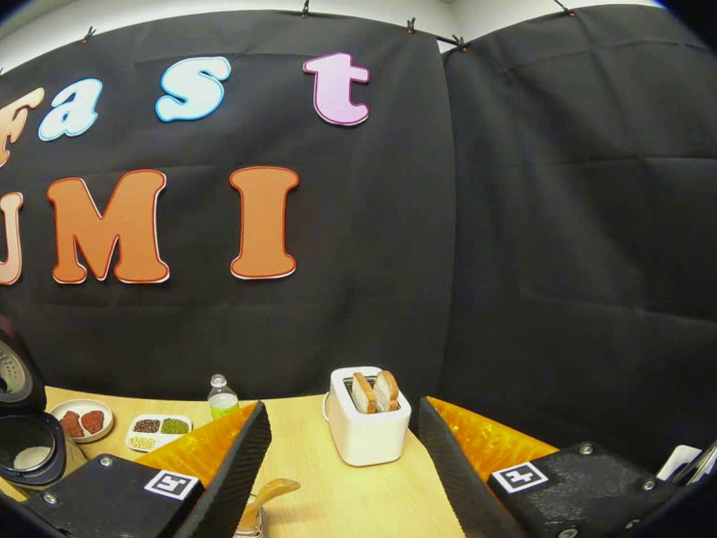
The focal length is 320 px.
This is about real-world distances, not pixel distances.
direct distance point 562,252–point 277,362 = 80.6 cm
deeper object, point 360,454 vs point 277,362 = Point 277,362
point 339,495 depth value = 41.2 cm
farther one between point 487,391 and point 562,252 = Point 487,391
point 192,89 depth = 58.4 cm
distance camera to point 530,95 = 61.6 cm
